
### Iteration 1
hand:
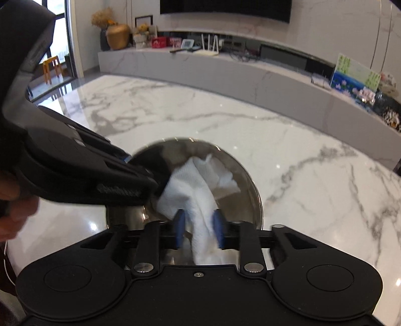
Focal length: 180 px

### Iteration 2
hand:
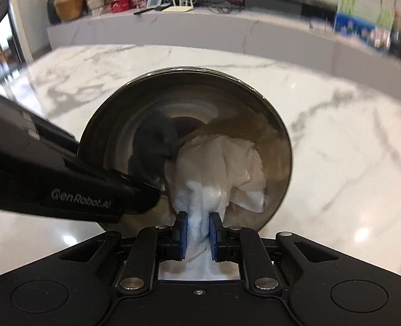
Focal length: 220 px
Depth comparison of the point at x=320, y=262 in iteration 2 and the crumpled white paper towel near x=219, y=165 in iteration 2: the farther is the crumpled white paper towel near x=219, y=165 in iteration 2.

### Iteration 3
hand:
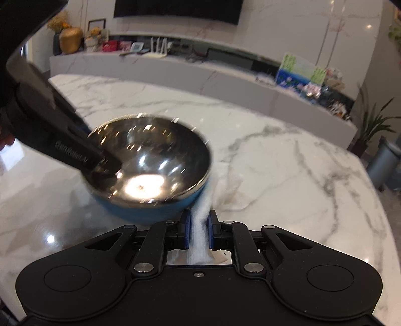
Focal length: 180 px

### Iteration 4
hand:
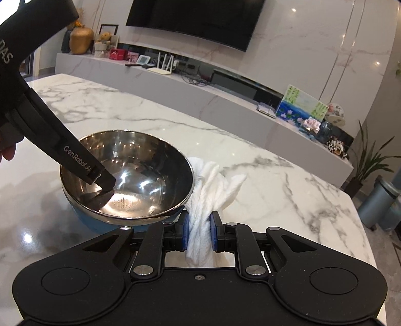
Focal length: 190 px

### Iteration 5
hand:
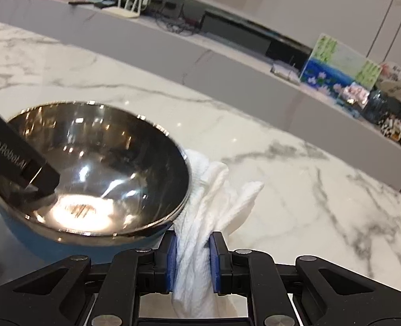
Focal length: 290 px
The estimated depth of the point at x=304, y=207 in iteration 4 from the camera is 0.3 m.
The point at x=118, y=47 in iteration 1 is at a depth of 1.8 m.
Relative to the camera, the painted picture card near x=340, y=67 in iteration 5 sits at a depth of 1.4 m.
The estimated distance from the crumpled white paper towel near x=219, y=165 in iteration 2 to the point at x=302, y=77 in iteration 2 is 0.4 m.
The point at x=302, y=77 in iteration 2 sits 0.4 m from the camera.
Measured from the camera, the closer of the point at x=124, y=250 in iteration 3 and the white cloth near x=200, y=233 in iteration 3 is the point at x=124, y=250 in iteration 3.
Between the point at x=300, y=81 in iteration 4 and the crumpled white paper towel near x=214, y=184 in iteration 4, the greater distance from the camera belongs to the point at x=300, y=81 in iteration 4.
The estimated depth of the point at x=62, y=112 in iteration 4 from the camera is 0.3 m.
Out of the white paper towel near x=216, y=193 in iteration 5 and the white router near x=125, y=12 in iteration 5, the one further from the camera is the white router.
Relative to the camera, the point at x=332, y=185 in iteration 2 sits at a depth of 0.2 m.
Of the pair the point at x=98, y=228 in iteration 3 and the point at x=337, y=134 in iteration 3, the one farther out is the point at x=337, y=134 in iteration 3.
